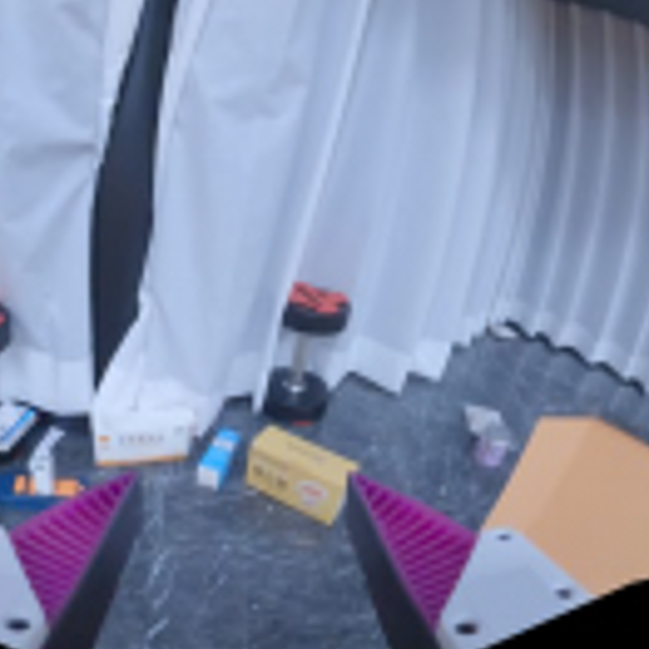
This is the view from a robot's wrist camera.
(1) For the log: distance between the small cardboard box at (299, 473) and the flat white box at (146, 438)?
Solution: 0.271 meters
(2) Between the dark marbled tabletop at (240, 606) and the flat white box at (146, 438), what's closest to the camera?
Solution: the dark marbled tabletop
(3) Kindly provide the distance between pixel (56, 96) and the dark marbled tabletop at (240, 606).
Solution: 0.725 meters
